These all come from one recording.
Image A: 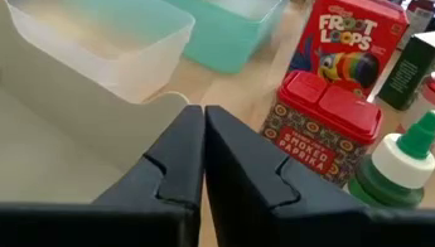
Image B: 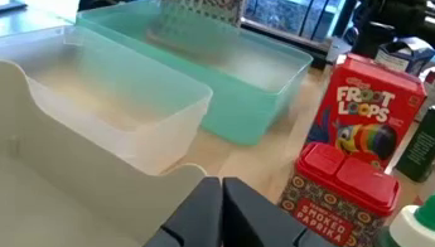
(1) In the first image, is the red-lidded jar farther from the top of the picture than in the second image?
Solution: no
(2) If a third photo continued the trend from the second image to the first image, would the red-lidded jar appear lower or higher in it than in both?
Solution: higher
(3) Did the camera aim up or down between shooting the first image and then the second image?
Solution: up
